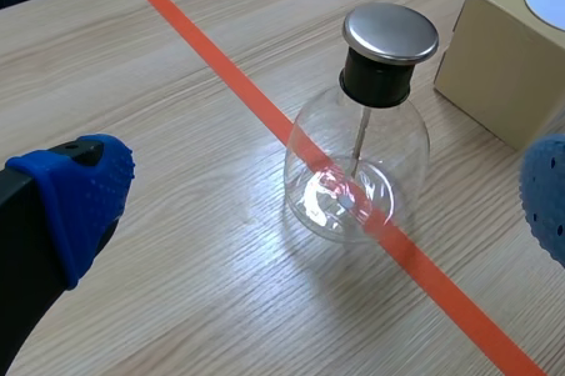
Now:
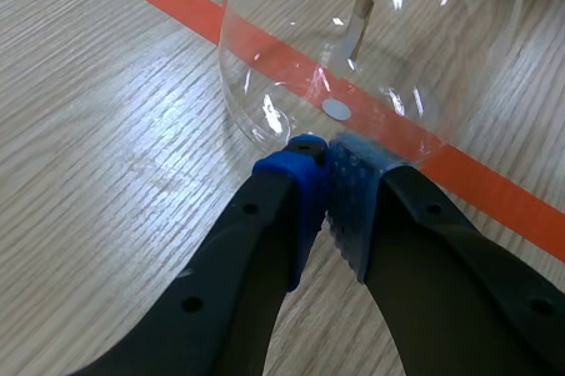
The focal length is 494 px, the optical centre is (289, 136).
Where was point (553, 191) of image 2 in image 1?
[458, 276]
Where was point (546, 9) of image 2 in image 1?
[510, 165]
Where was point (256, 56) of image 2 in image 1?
[310, 164]
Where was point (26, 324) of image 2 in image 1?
[171, 266]
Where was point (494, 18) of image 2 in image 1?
[468, 165]
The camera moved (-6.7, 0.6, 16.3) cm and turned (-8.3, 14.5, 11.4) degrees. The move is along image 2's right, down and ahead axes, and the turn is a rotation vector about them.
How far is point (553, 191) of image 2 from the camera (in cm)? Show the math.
Same point in image 1: (458, 276)
Lens distortion: small
Without the rotation = (458, 276) rotated by (8.3, -14.5, -11.4) degrees = (340, 175)
Disparity in x = 340 − 553 = -213 px
Pixels from centre = 340 − 289 = 51 px
Depth = (focal length × move right − pixels from centre × move ahead) / disparity = (494 × (-6.7) − 51 × 16.3) / (-213) = (-3309.8 − 831.3) / (-213) = -4141.1 / (-213) = 19.4 cm
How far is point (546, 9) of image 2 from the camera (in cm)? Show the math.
Same point in image 1: (510, 165)
Lens distortion: small
Without the rotation = (510, 165) rotated by (8.3, -14.5, -11.4) degrees = (369, 64)
Disparity in x = 369 − 546 = -177 px
Pixels from centre = 369 − 289 = 80 px
Depth = (focal length × move right − pixels from centre × move ahead) / disparity = (494 × (-6.7) − 80 × 16.3) / (-177) = (-3309.8 − 1304) / (-177) = -4613.8 / (-177) = 26.1 cm
